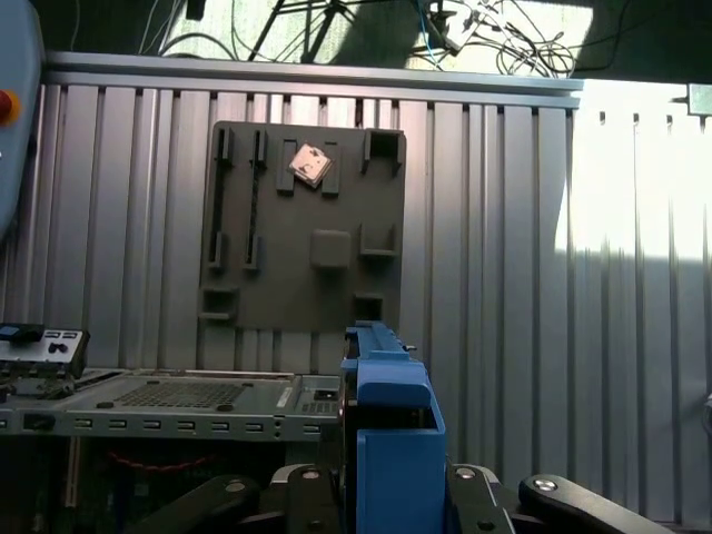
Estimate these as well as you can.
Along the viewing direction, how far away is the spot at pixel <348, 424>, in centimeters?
The distance from the camera to the spot at pixel <348, 424> is 11.4 centimeters.
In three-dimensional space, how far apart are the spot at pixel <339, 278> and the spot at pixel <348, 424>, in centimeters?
The distance from the spot at pixel <339, 278> to the spot at pixel <348, 424> is 35.1 centimeters.
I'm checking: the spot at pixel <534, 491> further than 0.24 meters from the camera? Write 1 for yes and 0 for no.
0
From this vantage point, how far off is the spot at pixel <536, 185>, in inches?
The spot at pixel <536, 185> appears at a camera distance of 19.4 inches.
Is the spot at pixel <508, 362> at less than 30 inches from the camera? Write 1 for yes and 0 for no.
1
